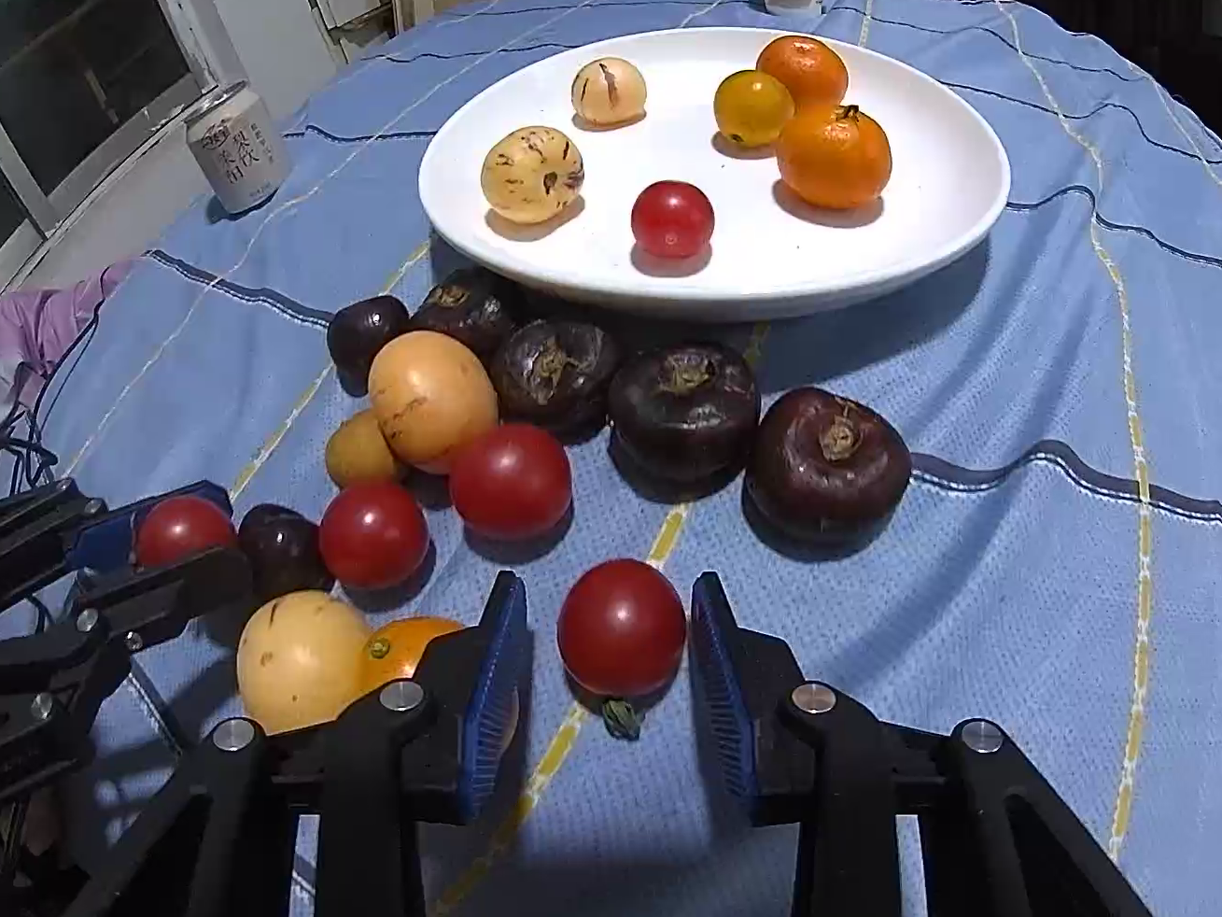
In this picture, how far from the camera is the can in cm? 29.5
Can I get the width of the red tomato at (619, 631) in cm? 2.7
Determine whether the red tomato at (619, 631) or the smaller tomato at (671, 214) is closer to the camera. red tomato
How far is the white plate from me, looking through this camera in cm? 19.4
